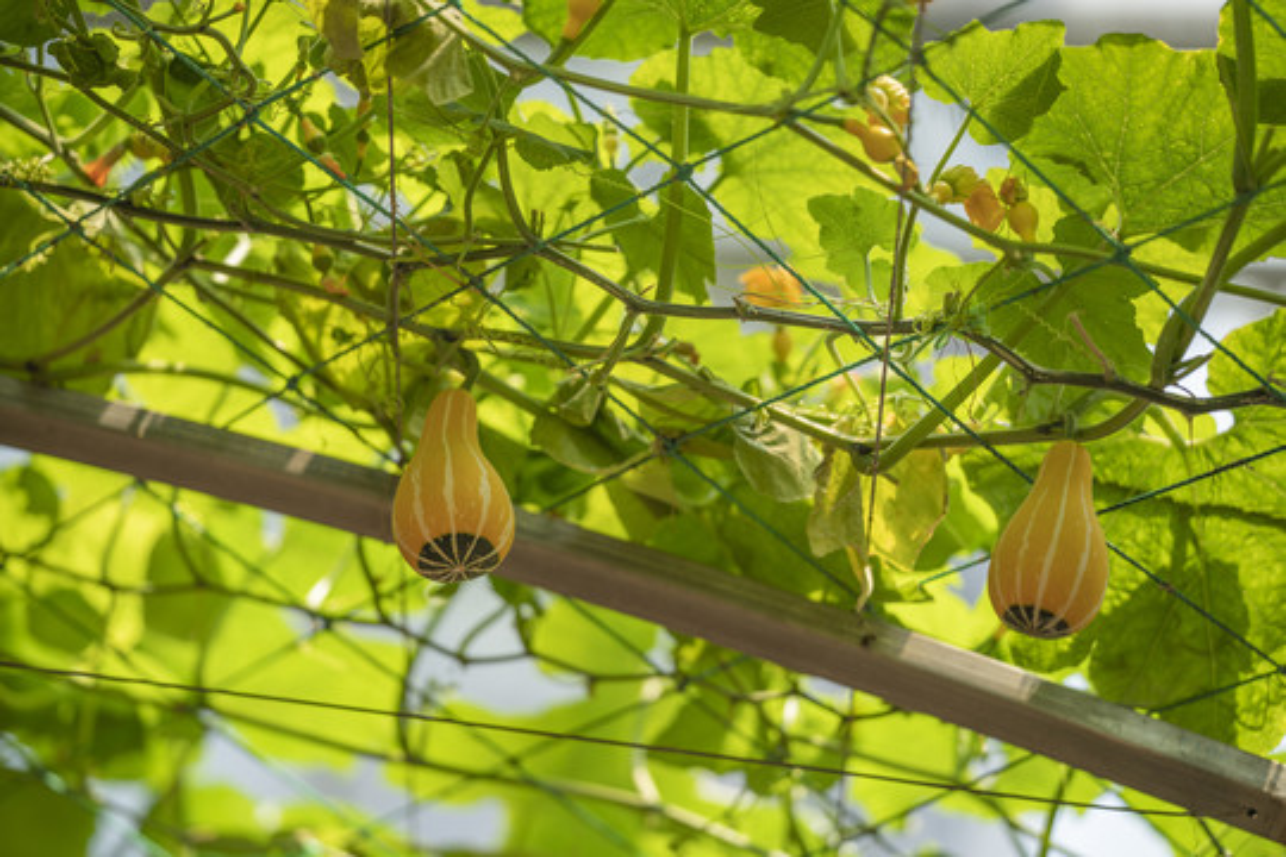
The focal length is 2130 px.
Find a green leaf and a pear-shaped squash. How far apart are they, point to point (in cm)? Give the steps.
Green leaf: at (1139, 132), depth ≈ 121.6 cm
Pear-shaped squash: at (1051, 551), depth ≈ 122.9 cm
Difference in the image plane ≈ 24.4 cm
Depth difference = 122.9 - 121.6 = 1.3 cm
Distance = sqrt(difference in the image plane^2 + depth difference^2) = sqrt(24.4^2 + 1.3^2) = 24.4 cm
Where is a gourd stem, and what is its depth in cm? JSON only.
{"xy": [672, 196], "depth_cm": 135.2}
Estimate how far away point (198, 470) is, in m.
1.519
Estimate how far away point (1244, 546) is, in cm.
148.4
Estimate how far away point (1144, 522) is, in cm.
150.2
